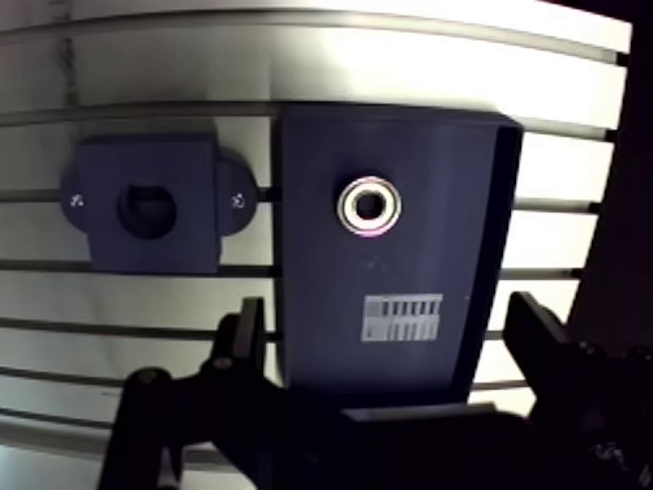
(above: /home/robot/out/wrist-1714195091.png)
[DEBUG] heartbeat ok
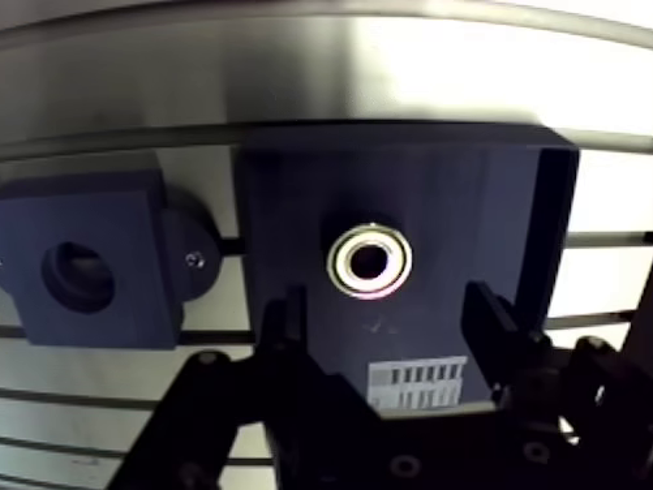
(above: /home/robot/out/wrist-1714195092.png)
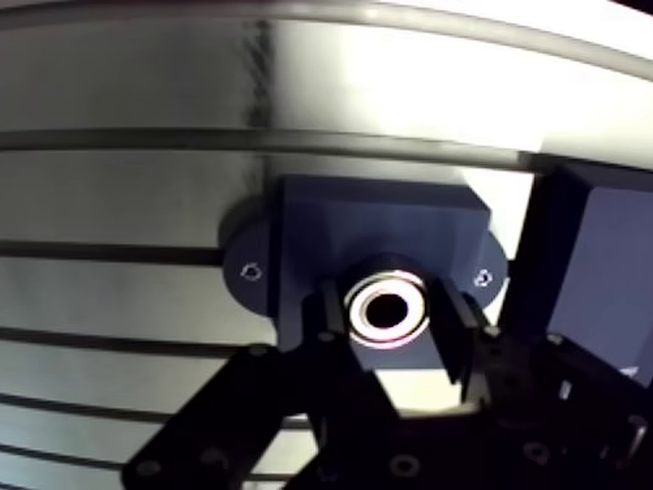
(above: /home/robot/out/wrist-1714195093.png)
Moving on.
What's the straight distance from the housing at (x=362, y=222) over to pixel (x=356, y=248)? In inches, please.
0.4
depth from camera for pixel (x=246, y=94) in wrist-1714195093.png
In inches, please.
6.7
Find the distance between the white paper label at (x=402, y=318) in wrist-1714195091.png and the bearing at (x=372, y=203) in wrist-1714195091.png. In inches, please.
3.3
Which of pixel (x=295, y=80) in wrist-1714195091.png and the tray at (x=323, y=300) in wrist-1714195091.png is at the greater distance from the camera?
tray at (x=323, y=300) in wrist-1714195091.png
